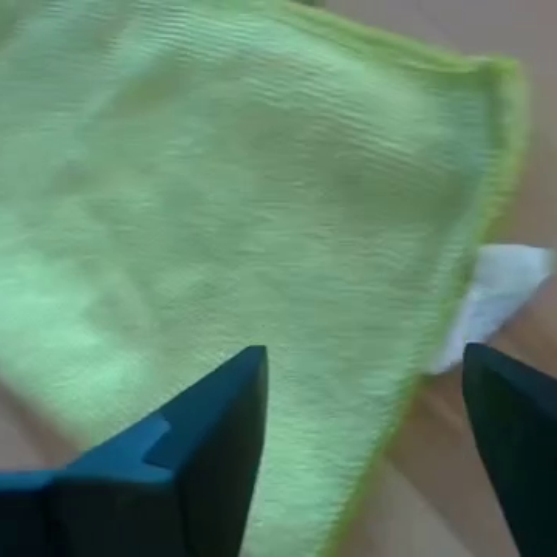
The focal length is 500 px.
What's the distance from the claw tips to the white care tag at (491,302) (mm)? Roughly is fine. Reply in plain English. -> Close to 40 millimeters.
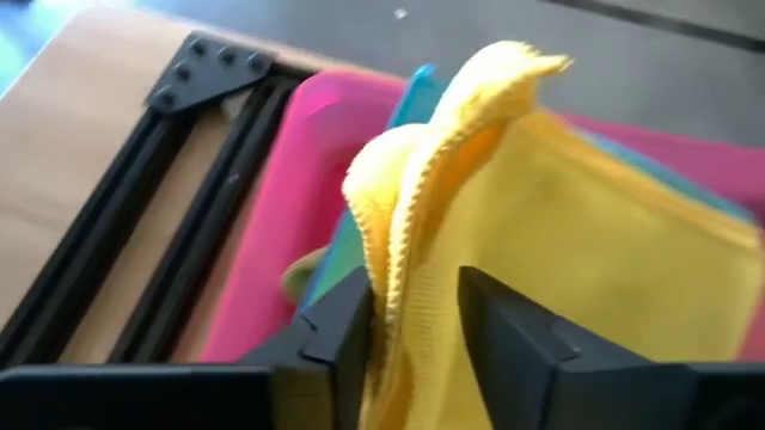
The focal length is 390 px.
What's the distance from the claw tips to the yellow towel at (599,239) (mm)? Roughly is fine. Reply in plain English. -> Close to 59 millimeters.
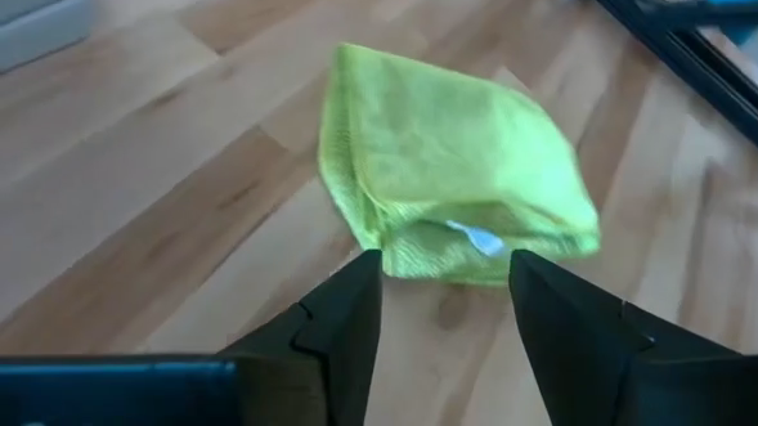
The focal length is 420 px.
What's the distance from the claw tips to the green towel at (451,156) (mm)? Roughly is fine. Reply in plain English. -> Close to 167 millimeters.
